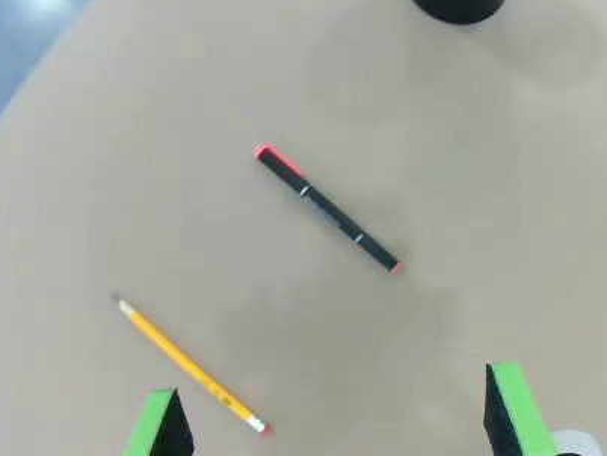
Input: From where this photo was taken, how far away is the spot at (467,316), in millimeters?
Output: It's 387 mm away.
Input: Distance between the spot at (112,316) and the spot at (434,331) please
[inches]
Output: Approximately 9.9 in.
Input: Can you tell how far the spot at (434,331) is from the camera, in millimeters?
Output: About 389 mm.
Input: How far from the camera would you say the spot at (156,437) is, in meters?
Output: I'd say 0.129 m.
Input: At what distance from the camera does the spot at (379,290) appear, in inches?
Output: It's roughly 15.6 in from the lens.
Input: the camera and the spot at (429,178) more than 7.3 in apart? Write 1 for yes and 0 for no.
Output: 1
